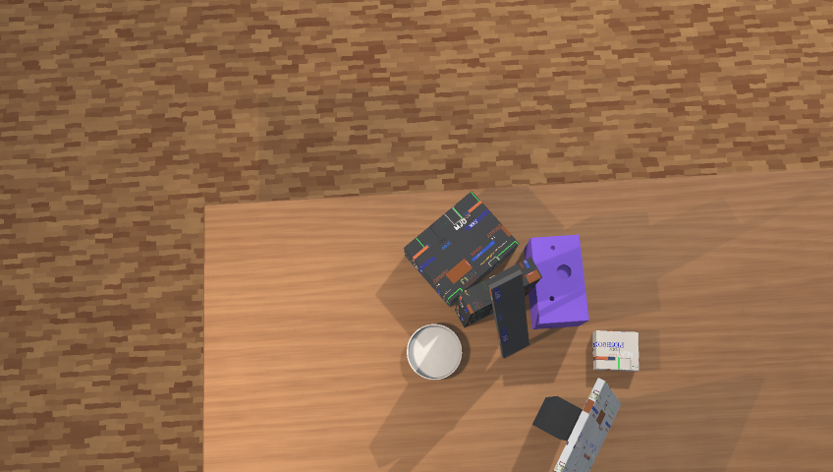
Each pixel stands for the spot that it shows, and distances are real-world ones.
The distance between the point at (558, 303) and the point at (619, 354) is 0.13 metres.
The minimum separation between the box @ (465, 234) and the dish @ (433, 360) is 0.03 metres.
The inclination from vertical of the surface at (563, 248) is 90°.
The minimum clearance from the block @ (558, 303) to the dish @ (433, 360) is 0.11 metres.
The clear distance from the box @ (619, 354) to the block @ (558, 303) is 0.02 metres.
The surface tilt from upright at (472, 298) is 90°.
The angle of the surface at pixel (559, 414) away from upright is 90°.
